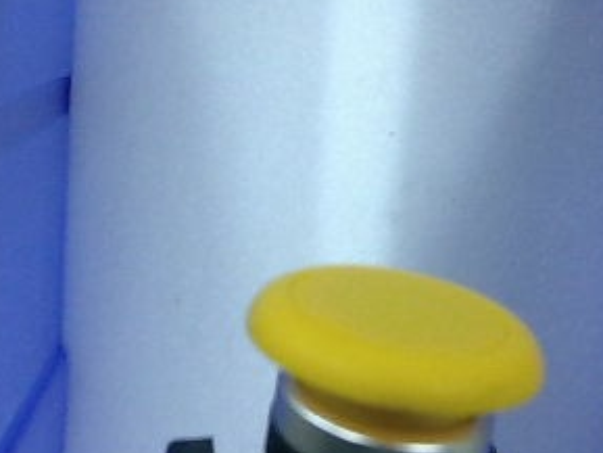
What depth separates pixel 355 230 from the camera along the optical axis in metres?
0.30

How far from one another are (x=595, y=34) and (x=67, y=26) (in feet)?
0.51

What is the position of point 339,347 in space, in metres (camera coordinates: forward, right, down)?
(0.136, 0.005, 0.017)

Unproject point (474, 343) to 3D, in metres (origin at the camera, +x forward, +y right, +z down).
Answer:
(0.140, 0.024, 0.016)

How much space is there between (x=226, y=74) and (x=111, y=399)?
107mm

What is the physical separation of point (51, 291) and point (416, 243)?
111 mm

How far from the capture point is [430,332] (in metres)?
0.14

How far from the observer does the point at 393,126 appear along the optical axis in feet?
0.97

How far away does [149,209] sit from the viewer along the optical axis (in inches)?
11.52

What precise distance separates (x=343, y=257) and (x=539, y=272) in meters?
0.06

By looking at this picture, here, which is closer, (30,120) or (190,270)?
(30,120)

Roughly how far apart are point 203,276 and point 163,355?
2.8 centimetres

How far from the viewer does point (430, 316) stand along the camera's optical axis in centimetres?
14.7

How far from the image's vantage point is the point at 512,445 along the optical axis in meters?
0.32

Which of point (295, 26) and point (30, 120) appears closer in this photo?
point (30, 120)

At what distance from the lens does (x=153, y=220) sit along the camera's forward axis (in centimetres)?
29.3

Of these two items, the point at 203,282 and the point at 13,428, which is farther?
the point at 203,282

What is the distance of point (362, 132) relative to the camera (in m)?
0.29

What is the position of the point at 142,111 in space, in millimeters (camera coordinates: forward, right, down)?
(287, -47, -34)

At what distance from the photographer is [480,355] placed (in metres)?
0.14

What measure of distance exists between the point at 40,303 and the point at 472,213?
0.13 meters
